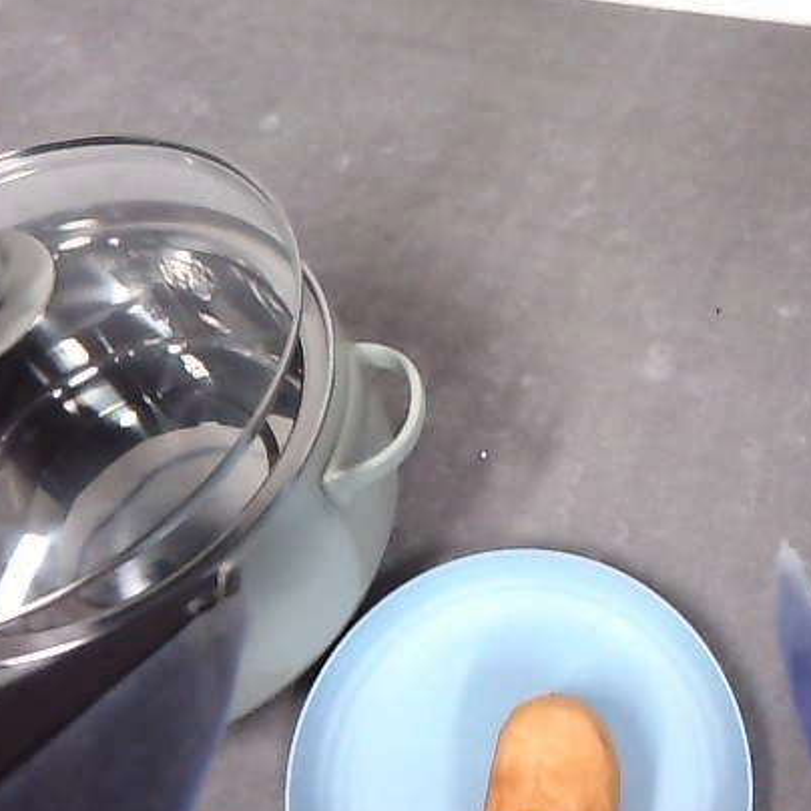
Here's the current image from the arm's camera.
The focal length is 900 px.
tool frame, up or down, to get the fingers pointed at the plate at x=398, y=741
down
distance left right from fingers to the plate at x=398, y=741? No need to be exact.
5 cm left
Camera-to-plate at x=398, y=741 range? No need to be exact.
approx. 42 cm
